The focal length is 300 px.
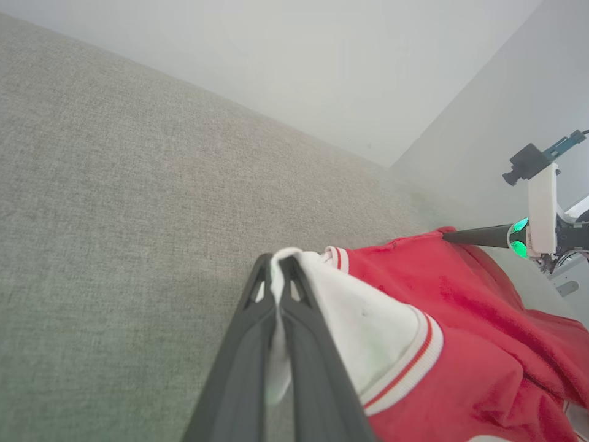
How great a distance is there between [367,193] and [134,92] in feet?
0.839

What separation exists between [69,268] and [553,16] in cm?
90.5

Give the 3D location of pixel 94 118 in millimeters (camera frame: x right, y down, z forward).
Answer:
(-142, -73, 207)

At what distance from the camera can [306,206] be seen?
26.6 centimetres

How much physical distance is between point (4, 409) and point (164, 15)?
518 mm

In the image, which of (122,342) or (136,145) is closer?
(122,342)

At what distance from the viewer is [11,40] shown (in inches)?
8.94

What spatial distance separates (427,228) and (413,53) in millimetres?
393

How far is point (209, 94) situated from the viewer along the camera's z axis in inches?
13.37

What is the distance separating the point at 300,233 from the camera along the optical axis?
0.777 feet

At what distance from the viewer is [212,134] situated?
0.272m

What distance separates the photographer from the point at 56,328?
117 millimetres

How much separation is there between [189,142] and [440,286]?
257 mm

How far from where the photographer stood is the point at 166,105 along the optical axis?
26.9 cm

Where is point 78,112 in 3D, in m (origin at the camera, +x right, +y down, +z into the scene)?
(-0.151, -0.077, 0.205)

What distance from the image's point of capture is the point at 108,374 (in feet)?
0.384

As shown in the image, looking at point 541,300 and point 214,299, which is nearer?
point 214,299

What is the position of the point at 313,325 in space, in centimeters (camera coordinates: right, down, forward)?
(0.5, 2.5, 7.2)

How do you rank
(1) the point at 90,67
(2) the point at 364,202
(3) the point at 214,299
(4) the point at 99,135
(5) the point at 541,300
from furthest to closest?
1. (5) the point at 541,300
2. (2) the point at 364,202
3. (1) the point at 90,67
4. (4) the point at 99,135
5. (3) the point at 214,299

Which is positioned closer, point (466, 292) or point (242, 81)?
point (466, 292)

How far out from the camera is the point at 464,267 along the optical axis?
13.10 inches

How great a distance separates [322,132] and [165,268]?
1.845 ft

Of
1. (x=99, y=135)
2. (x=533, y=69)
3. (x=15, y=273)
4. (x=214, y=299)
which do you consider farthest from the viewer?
(x=533, y=69)
